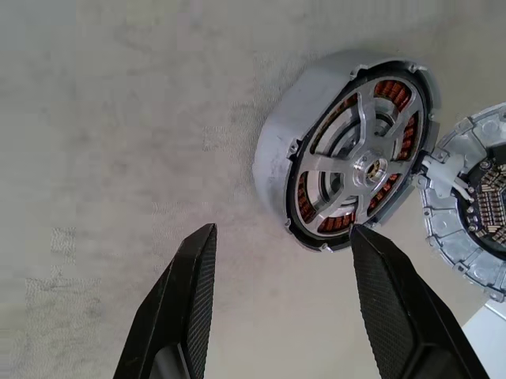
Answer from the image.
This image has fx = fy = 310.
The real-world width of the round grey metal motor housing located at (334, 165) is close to 10.0 centimeters.
